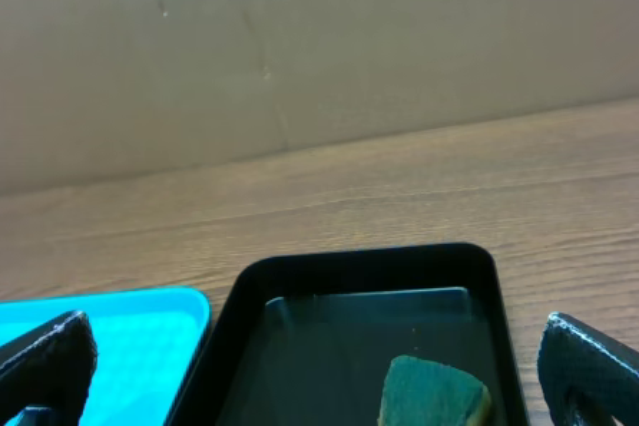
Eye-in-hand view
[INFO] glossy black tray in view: Yes.
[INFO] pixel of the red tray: Not in frame.
